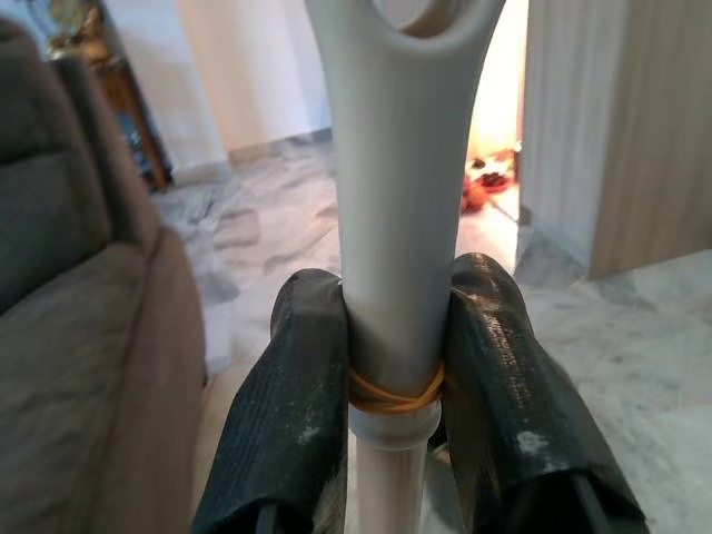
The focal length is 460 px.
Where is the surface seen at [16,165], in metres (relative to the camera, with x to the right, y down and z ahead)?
(-0.628, -0.184, 0.816)

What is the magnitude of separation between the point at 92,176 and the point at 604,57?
1140mm

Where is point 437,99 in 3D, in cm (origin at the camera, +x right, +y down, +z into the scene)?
(1.0, -2.3, 6.2)

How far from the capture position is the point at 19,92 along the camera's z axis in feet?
2.66

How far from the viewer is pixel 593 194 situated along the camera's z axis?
1.22m

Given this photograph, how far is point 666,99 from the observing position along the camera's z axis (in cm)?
107.5

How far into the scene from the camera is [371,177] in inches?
2.70

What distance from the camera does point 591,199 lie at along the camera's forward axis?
1.23 meters

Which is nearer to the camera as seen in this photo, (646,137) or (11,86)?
(11,86)

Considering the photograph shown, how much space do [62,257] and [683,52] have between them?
1.37m

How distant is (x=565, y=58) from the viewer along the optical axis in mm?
1197

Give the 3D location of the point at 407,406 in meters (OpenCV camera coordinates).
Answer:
(0.009, 0.027, 0.088)

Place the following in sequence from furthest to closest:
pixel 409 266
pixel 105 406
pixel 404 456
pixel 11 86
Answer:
pixel 11 86, pixel 105 406, pixel 404 456, pixel 409 266

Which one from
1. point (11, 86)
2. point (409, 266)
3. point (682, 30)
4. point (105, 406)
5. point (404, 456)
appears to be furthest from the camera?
point (682, 30)

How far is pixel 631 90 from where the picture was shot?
3.423 feet

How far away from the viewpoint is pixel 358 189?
0.07m

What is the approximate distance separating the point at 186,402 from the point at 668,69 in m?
1.27

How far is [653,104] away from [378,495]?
1255 millimetres

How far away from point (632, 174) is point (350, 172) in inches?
52.00

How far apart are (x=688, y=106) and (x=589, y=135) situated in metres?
0.22

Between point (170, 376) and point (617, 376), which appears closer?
point (170, 376)

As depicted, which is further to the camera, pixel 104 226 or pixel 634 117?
pixel 634 117

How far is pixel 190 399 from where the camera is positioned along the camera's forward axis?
3.007ft
